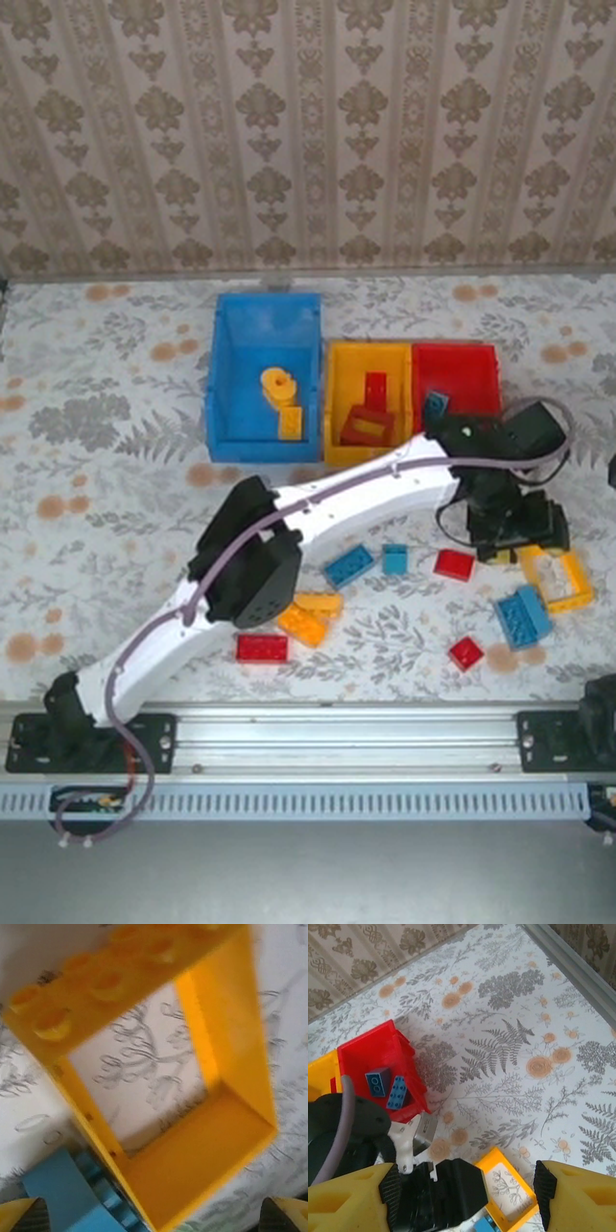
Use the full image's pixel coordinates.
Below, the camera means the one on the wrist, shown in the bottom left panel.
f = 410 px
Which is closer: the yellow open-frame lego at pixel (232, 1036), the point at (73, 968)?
point at (73, 968)
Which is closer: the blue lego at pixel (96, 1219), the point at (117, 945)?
point at (117, 945)
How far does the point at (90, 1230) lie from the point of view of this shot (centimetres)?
13.1
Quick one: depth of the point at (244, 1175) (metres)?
0.238
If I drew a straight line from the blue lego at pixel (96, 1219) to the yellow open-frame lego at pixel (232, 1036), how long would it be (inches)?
3.0
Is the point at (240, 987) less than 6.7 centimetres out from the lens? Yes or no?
No.
